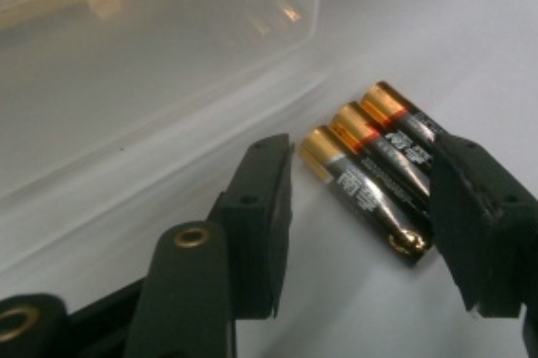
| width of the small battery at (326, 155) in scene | 1.1cm. |
